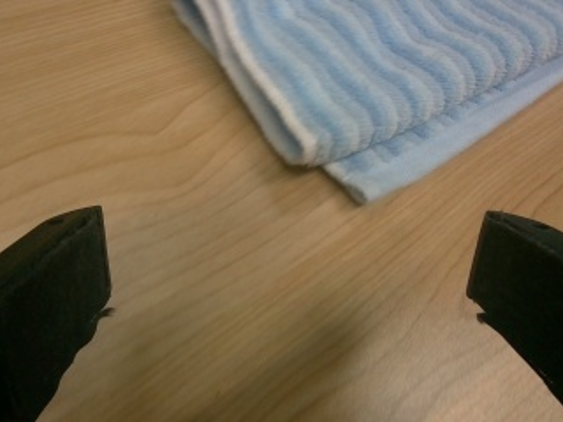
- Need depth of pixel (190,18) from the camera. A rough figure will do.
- approximately 176 millimeters
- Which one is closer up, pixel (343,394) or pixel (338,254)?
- pixel (343,394)
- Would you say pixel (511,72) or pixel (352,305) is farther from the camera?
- pixel (511,72)
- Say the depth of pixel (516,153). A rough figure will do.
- approximately 173 millimeters
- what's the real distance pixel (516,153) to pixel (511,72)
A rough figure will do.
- approximately 45 millimeters
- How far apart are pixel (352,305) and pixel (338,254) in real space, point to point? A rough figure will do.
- approximately 18 millimeters
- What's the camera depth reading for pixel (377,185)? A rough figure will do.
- approximately 148 millimeters
